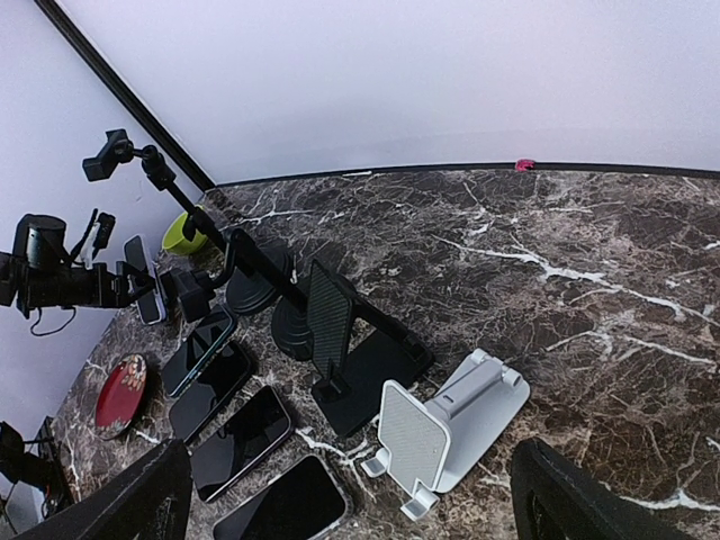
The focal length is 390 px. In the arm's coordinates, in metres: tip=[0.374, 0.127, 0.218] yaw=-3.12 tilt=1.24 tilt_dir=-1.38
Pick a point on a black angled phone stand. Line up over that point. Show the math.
Black angled phone stand: at (371, 370)
Going straight down, the gripper lands at: (483, 518)
Error right in the picture ≈ -0.082 m
Error up in the picture ≈ 0.148 m
Picture right, in the arm's axes = (cos(yaw), sin(yaw)) = (cos(-3.12), sin(-3.12)) = (-1.000, -0.022)
Picture up, in the arm's axes = (-sin(yaw), cos(yaw)) = (0.022, -1.000)
Move = error right × picture right + error up × picture up = -0.082 × (-1.000, -0.022) + 0.148 × (0.022, -1.000) = (0.085, -0.146) m
New position = tip + move = (0.374, 0.127) + (0.085, -0.146) = (0.459, -0.019) m
Length of the move = √(0.085² + (-0.146)²) = 0.169 m
Lined up before the move (within 0.02 m)? 0.169 ≥ 0.02, so no
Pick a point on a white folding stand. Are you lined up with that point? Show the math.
White folding stand: at (433, 439)
Going straight down, the gripper lands at: (483, 518)
Error right in the picture ≈ -0.013 m
Error up in the picture ≈ 0.049 m
Picture right, in the arm's axes = (cos(yaw), sin(yaw)) = (cos(-3.12), sin(-3.12)) = (-1.000, -0.022)
Picture up, in the arm's axes = (-sin(yaw), cos(yaw)) = (0.022, -1.000)
Move = error right × picture right + error up × picture up = -0.013 × (-1.000, -0.022) + 0.049 × (0.022, -1.000) = (0.014, -0.049) m
New position = tip + move = (0.374, 0.127) + (0.014, -0.049) = (0.388, 0.078) m
Length of the move = √(0.014² + (-0.049)²) = 0.051 m
Lined up (within 0.02 m)? 0.051 ≥ 0.02, so no
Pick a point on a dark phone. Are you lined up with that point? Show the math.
Dark phone: at (261, 424)
Going straight down, the gripper lands at: (483, 518)
Error right in the picture ≈ -0.211 m
Error up in the picture ≈ 0.114 m
Picture right, in the arm's axes = (cos(yaw), sin(yaw)) = (cos(-3.12), sin(-3.12)) = (-1.000, -0.022)
Picture up, in the arm's axes = (-sin(yaw), cos(yaw)) = (0.022, -1.000)
Move = error right × picture right + error up × picture up = -0.211 × (-1.000, -0.022) + 0.114 × (0.022, -1.000) = (0.214, -0.109) m
New position = tip + move = (0.374, 0.127) + (0.214, -0.109) = (0.588, 0.018) m
Length of the move = √(0.214² + (-0.109)²) = 0.240 m
Lined up (within 0.02 m)? 0.240 ≥ 0.02, so no
